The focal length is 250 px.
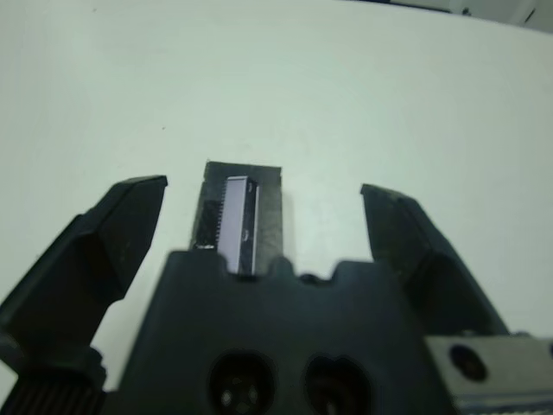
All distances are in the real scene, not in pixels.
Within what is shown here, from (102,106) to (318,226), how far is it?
245mm

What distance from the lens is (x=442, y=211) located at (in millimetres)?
233

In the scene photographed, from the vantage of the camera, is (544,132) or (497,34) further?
(497,34)

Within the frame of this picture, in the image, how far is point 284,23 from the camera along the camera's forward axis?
373 millimetres

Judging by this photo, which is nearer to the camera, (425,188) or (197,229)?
(197,229)

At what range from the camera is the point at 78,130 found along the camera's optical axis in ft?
0.788

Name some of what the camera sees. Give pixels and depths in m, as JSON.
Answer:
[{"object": "lid", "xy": [238, 212], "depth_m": 0.164}]

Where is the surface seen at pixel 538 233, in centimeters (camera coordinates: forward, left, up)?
(23.1, -25.9, -2.3)

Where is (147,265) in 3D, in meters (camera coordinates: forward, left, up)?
(0.185, 0.085, -0.041)

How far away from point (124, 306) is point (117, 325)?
0.012 meters

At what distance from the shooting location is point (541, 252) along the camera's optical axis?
0.724 ft

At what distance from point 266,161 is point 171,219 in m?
0.101

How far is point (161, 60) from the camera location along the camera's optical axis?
302 millimetres

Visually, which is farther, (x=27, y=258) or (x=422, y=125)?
(x=422, y=125)

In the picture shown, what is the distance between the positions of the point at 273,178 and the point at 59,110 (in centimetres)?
23.3

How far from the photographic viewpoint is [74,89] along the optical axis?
0.267 metres

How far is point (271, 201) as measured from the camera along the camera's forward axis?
0.174 meters

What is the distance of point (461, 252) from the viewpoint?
0.701ft
